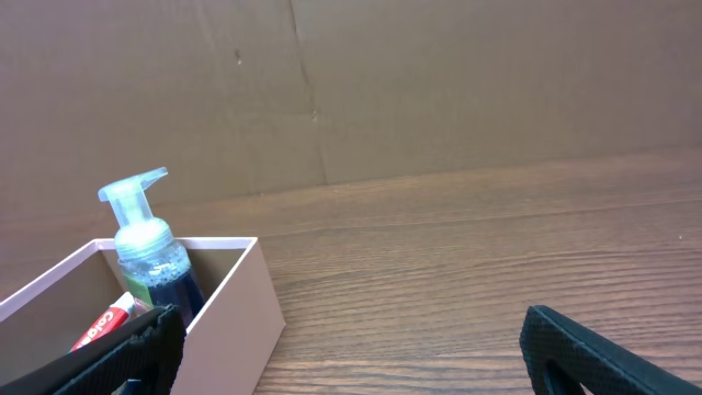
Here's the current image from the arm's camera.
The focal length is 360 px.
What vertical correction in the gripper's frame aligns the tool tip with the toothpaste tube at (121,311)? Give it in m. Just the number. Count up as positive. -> -0.167
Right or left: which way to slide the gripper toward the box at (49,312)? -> left
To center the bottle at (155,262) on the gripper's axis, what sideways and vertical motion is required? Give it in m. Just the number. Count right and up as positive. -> -0.154, -0.094
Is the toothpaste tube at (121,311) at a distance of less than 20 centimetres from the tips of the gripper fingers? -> no
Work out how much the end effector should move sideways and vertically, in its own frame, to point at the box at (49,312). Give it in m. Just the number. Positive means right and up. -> -0.263, -0.150
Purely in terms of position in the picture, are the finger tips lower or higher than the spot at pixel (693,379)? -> higher
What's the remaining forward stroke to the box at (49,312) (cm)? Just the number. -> 16.6
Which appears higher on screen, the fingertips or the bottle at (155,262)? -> the bottle at (155,262)
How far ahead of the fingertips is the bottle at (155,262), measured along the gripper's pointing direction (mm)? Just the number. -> 161
